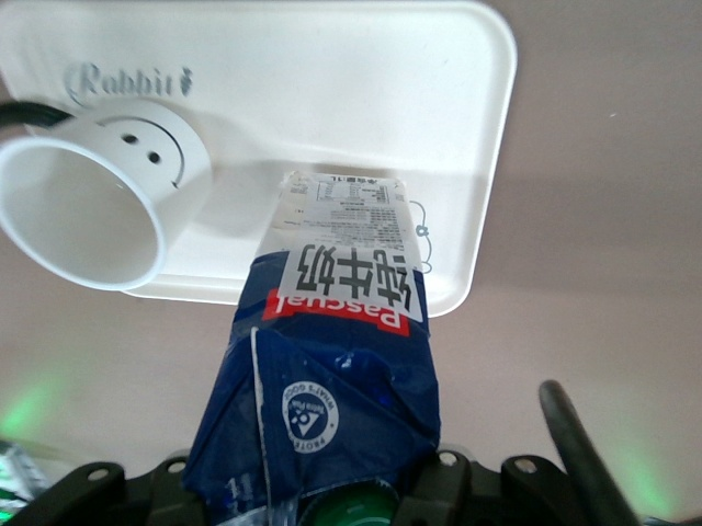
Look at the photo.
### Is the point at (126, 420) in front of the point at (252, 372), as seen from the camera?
No.

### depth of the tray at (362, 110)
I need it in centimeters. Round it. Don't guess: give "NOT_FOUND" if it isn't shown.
26 cm.

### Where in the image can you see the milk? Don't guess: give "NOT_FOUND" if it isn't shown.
(341, 330)

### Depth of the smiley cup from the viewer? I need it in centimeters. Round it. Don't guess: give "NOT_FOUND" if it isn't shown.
28 cm.

